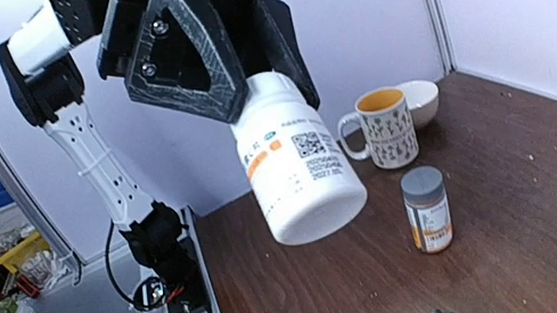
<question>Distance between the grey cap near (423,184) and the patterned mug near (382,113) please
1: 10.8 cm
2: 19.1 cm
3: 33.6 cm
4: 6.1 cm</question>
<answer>2</answer>
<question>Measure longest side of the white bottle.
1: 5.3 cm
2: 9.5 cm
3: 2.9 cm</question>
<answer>1</answer>
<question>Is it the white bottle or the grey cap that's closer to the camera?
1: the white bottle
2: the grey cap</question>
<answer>1</answer>
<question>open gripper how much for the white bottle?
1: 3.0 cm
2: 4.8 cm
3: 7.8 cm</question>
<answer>1</answer>
